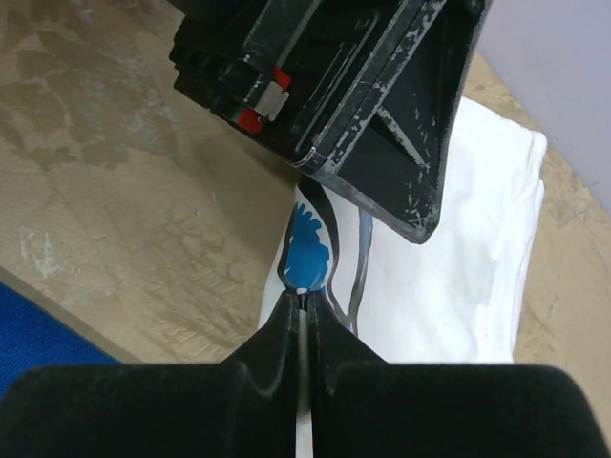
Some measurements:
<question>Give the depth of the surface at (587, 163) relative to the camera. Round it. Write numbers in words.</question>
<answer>Fifteen inches.</answer>
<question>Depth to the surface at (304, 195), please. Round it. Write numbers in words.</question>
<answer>Six inches.</answer>
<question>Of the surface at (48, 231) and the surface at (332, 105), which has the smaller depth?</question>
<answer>The surface at (332, 105).</answer>
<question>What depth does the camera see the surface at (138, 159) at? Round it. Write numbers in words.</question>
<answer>Eight inches.</answer>
